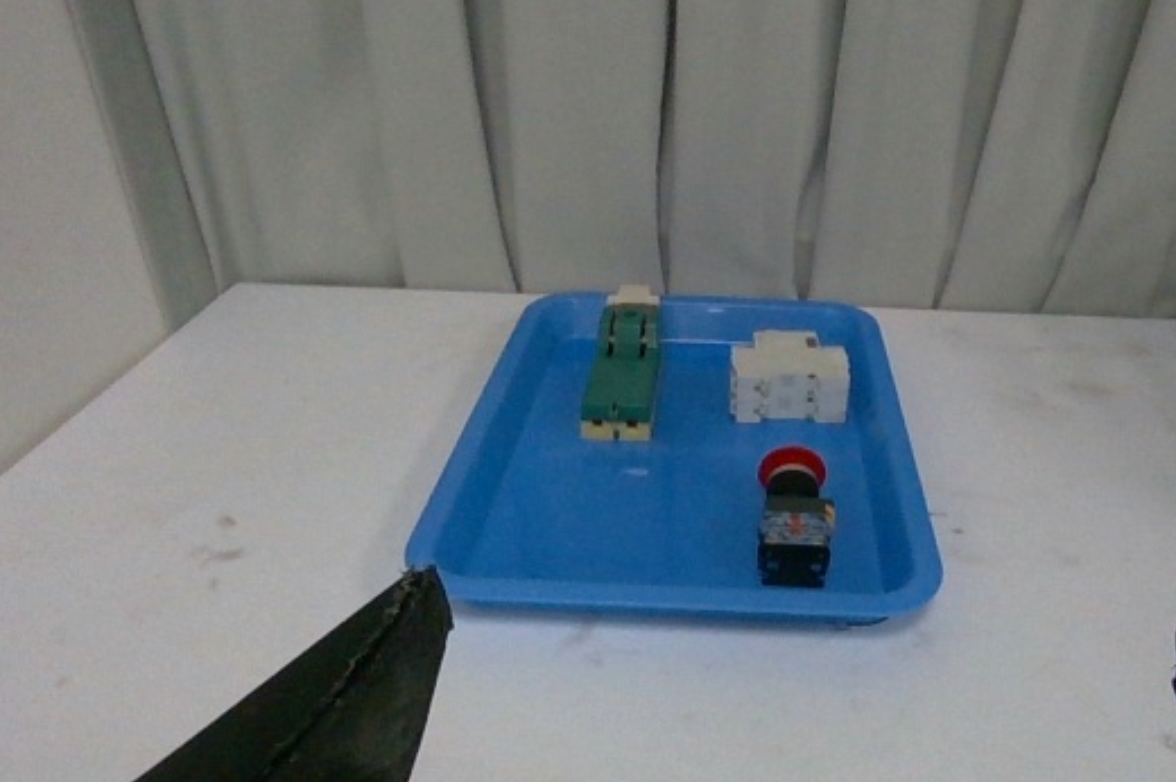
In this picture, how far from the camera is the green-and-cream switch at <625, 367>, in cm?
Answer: Its depth is about 60 cm.
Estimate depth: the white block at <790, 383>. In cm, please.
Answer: I'd say 59 cm.
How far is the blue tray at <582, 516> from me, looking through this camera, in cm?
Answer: The camera is 52 cm from the blue tray at <582, 516>.
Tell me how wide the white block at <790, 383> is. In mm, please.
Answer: Approximately 77 mm.
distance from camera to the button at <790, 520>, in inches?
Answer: Close to 18 in.
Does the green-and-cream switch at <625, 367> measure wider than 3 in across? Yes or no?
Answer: no
